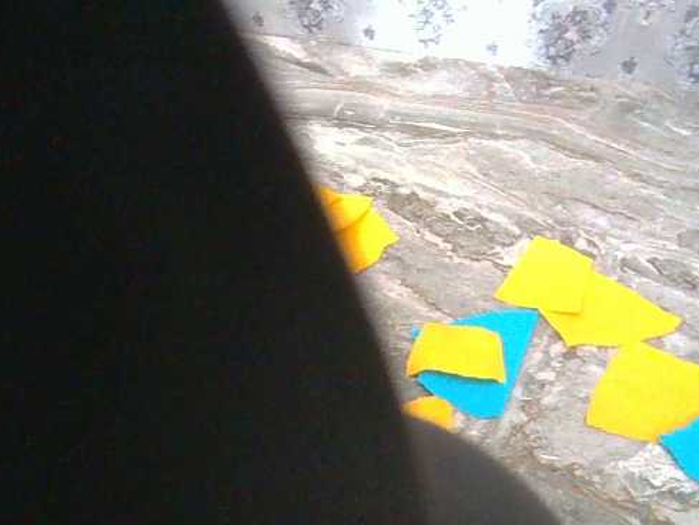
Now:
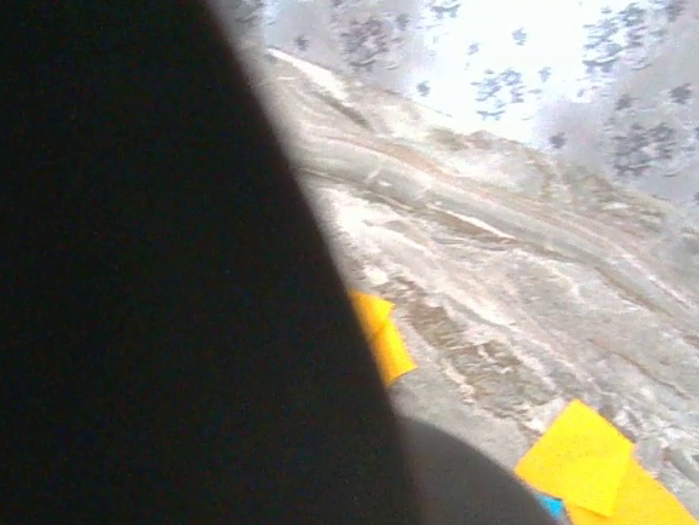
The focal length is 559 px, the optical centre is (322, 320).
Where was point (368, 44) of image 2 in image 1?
[314, 6]
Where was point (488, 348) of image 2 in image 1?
[458, 214]
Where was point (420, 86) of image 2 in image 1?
[365, 31]
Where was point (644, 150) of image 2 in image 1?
[567, 36]
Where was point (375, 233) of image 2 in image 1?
[349, 150]
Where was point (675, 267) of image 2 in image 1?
[613, 126]
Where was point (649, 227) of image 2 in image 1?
[586, 100]
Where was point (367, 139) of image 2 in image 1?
[328, 82]
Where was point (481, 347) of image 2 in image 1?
[452, 214]
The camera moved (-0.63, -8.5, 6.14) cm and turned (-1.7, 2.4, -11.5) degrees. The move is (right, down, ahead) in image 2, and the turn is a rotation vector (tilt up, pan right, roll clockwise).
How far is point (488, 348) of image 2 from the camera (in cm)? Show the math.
Match in image 1: (458, 214)
Lens distortion: small
With the camera's turn undone = (458, 214) rotated by (1.7, -2.4, 11.5) degrees = (454, 225)
Shift in y = 225 − 348 = -123 px
Pixels from centre = 225 − 320 = -95 px
Depth = (focal length × move down − pixels from centre × move ahead) / shift = (559 × (-8.5) − (-95) × 6.14) / (-123) = (-4751.5 − (-583.3)) / (-123) = -4168.2 / (-123) = 33.9 cm
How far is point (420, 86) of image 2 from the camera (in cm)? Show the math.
Match in image 1: (365, 31)
Lens distortion: small
With the camera's turn undone = (365, 31) rotated by (1.7, -2.4, 11.5) degrees = (401, 23)
Shift in y = 23 − 86 = -63 px
Pixels from centre = 23 − 320 = -297 px
Depth = (focal length × move down − pixels from centre × move ahead) / shift = (559 × (-8.5) − (-297) × 6.14) / (-63) = (-4751.5 − (-1823.58)) / (-63) = -2927.92 / (-63) = 46.5 cm
